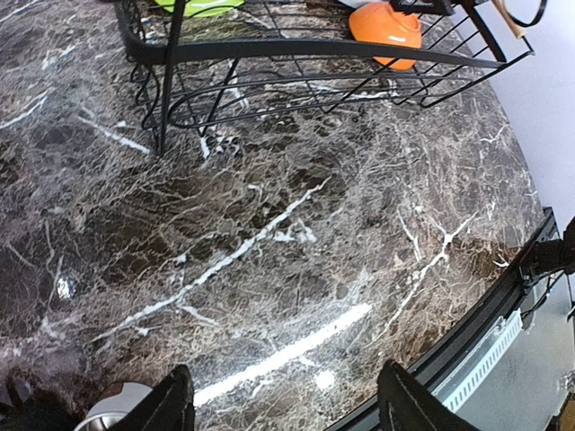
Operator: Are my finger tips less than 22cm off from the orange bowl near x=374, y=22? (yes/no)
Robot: No
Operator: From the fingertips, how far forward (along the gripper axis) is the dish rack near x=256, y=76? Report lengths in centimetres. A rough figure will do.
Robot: 29cm
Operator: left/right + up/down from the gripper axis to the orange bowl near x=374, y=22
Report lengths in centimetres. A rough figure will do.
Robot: Right: 12cm, up: 18cm
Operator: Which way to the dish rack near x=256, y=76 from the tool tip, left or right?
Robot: Left
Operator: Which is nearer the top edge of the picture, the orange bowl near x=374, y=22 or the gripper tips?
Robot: The orange bowl near x=374, y=22
